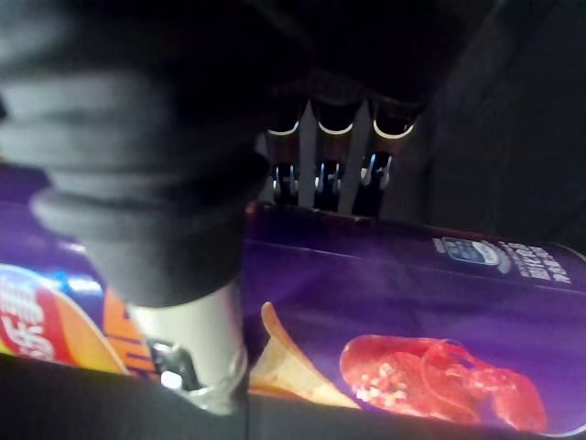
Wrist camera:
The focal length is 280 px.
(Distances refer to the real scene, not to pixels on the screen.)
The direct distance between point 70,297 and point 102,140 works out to 2.7 in.
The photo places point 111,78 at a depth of 1.5 in.
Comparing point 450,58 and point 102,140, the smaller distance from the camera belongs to point 102,140.
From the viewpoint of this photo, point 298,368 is 3.5 in away.
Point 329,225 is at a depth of 3.9 in.
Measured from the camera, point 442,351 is 3.3 in away.
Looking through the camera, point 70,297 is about 3.4 in away.
